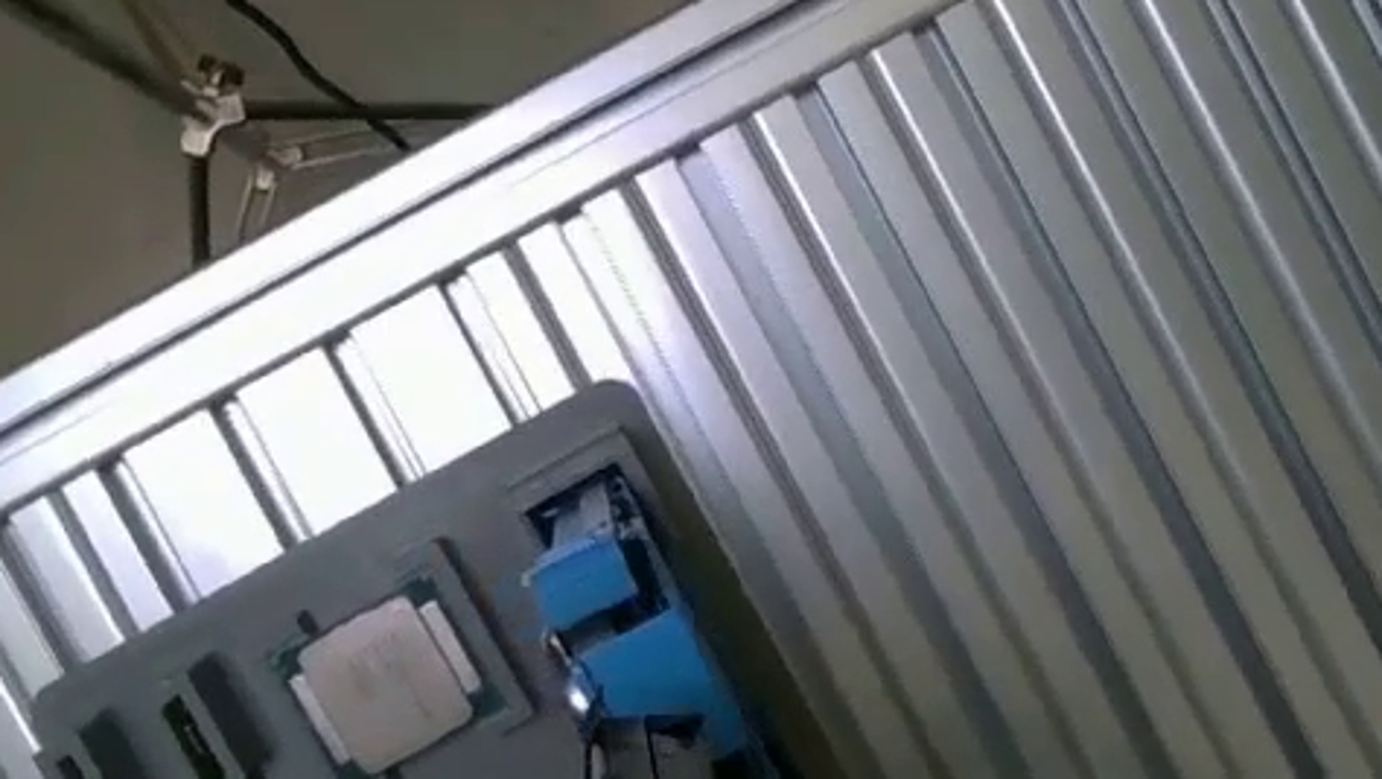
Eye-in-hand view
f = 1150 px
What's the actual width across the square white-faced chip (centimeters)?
4.4
